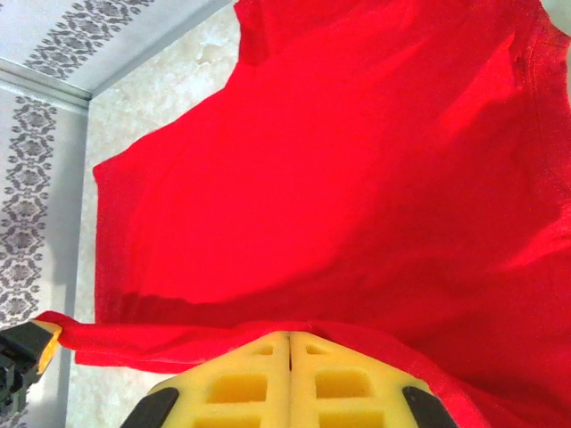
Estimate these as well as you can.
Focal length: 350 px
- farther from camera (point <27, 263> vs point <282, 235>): point <27, 263>
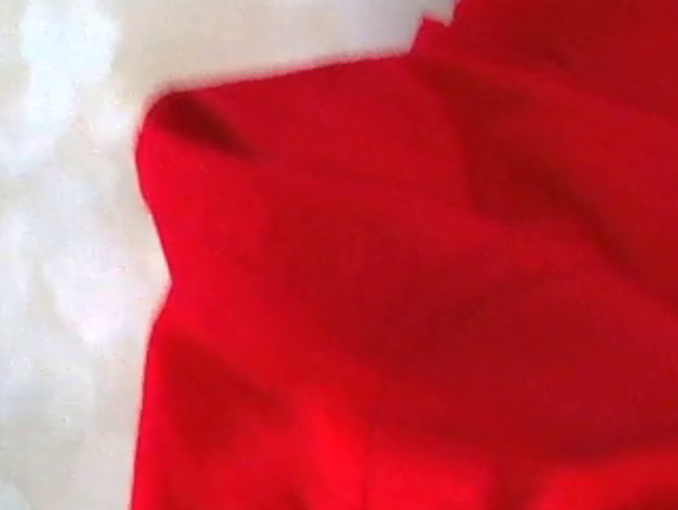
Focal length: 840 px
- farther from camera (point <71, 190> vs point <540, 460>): point <71, 190>
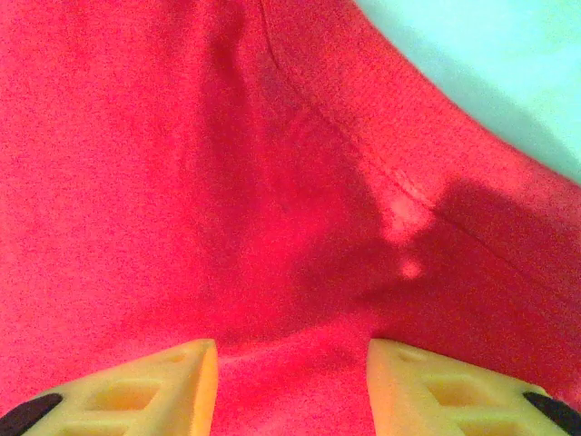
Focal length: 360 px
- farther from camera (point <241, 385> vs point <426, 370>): point <241, 385>
